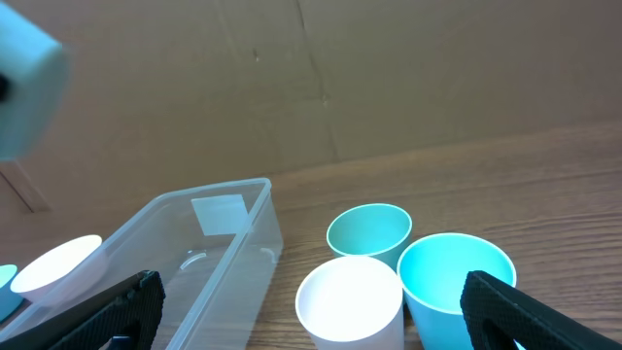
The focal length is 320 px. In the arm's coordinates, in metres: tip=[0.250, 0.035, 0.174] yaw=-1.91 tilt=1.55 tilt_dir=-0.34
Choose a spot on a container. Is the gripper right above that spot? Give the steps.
Container: at (201, 237)
Where the gripper would land: below the picture
Error right in the picture ≈ -0.209 m
Error up in the picture ≈ 0.310 m
Picture right, in the arm's axes = (cos(yaw), sin(yaw)) = (cos(-1.91), sin(-1.91)) = (-0.333, -0.943)
Picture up, in the arm's axes = (-sin(yaw), cos(yaw)) = (0.943, -0.333)
Move = error right · picture right + error up · picture up = -0.209 · (-0.333, -0.943) + 0.310 · (0.943, -0.333) = (0.362, 0.094) m
Target = tip + move = (0.250, 0.035) + (0.362, 0.094) = (0.612, 0.129) m
Length of the move = √(0.362² + 0.094²) = 0.374 m
Lined up (within 0.02 m)? 0.374 ≥ 0.02, so no
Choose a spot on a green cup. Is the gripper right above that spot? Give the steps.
Green cup: at (370, 229)
Where the gripper would land: below the picture
Error right in the picture ≈ 0.032 m
Error up in the picture ≈ 0.199 m
Picture right, in the arm's axes = (cos(yaw), sin(yaw)) = (cos(-1.91), sin(-1.91)) = (-0.333, -0.943)
Picture up, in the arm's axes = (-sin(yaw), cos(yaw)) = (0.943, -0.333)
Move = error right · picture right + error up · picture up = 0.032 · (-0.333, -0.943) + 0.199 · (0.943, -0.333) = (0.177, -0.096) m
Target = tip + move = (0.250, 0.035) + (0.177, -0.096) = (0.427, -0.061) m
Length of the move = √(0.177² + (-0.096)²) = 0.201 m
Lined up (within 0.02 m)? 0.201 ≥ 0.02, so no
